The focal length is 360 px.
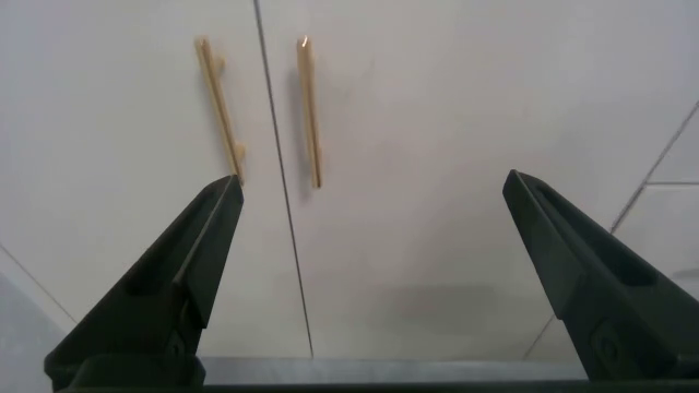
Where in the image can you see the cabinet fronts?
[438, 130]

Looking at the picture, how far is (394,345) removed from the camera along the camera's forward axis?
669 millimetres

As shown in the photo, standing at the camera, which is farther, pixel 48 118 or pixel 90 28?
pixel 48 118

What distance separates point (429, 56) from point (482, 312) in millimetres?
438

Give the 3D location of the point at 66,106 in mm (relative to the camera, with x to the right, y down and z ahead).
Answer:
(-262, -89, 332)

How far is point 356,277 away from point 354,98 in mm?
281

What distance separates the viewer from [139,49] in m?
0.29

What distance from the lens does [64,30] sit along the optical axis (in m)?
0.28

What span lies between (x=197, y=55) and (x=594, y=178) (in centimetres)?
40.5

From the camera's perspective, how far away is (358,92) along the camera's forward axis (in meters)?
0.31

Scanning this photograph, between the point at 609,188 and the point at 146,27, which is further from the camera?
the point at 609,188

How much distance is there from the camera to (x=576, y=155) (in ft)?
1.17

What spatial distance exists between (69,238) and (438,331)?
0.58 meters

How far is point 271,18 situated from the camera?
27.4 centimetres

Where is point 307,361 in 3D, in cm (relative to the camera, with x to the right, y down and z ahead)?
(-8.2, 33.7, 74.6)

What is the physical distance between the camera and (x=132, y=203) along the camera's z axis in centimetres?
42.0

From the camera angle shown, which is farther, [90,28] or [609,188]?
[609,188]

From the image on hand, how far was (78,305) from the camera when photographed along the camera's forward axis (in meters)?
0.58
